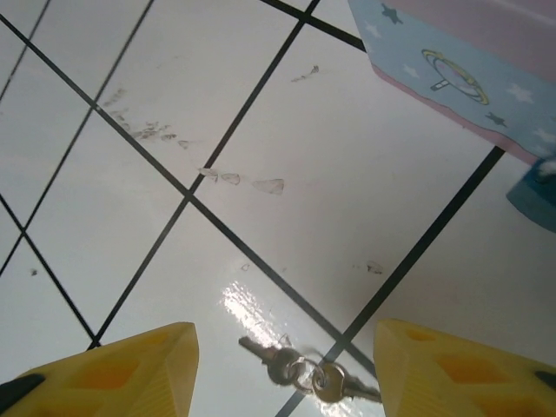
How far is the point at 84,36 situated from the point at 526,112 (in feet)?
0.824

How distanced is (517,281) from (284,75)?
4.81 inches

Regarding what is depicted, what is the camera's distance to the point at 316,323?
0.138 m

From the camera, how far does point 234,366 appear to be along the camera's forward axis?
15.1cm

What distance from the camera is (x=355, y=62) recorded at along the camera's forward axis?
14.2cm

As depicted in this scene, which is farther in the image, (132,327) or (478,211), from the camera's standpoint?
(132,327)

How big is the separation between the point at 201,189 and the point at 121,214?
5.6 centimetres

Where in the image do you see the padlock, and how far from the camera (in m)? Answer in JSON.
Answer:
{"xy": [536, 193], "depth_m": 0.091}

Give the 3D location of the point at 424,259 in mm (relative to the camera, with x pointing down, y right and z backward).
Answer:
(17, 53, -124)

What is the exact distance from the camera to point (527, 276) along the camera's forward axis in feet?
0.361

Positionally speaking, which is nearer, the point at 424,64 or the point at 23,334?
the point at 424,64

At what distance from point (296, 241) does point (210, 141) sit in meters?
0.068

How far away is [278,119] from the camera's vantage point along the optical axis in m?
0.155

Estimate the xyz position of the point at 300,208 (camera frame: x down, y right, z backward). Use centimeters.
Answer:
(-0.2, 1.0, -14.6)

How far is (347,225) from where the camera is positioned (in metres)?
0.137

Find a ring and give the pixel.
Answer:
(296, 374)

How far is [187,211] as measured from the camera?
17.2cm

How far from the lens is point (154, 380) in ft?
0.215

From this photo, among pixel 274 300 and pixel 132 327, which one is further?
pixel 132 327
